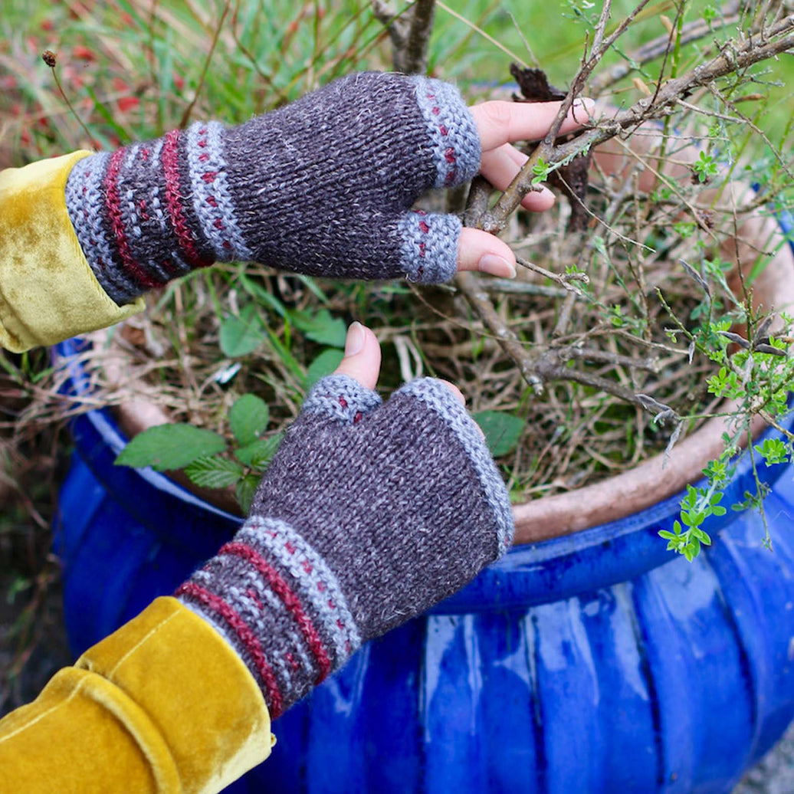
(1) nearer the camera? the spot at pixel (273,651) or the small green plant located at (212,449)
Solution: the spot at pixel (273,651)
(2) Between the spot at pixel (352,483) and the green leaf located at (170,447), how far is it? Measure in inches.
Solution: about 4.8 in
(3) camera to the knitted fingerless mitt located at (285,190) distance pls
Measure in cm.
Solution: about 57.5 cm
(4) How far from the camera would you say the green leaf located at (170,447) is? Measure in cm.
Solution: about 62.8 cm
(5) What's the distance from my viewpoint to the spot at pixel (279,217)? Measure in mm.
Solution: about 579 mm
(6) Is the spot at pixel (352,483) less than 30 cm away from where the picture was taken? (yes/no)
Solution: no
